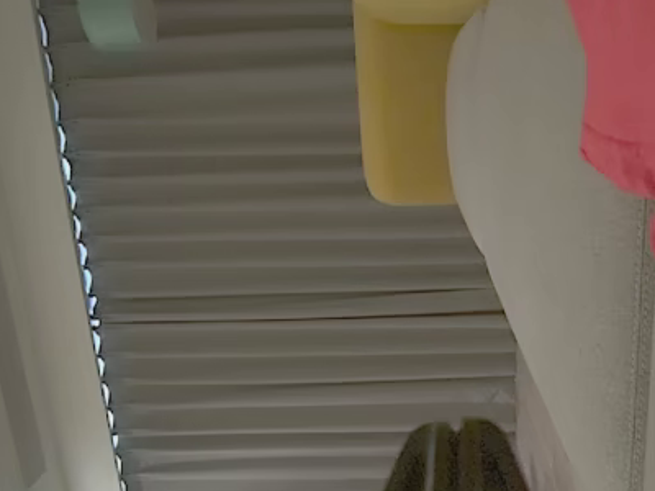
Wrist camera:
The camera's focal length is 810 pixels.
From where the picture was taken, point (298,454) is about 401.5 cm away.
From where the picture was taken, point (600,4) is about 23.9 cm away.
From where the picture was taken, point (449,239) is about 369.6 cm away.
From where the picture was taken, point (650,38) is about 20.0 cm away.
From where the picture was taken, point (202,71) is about 367.6 cm away.
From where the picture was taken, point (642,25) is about 20.6 cm away.
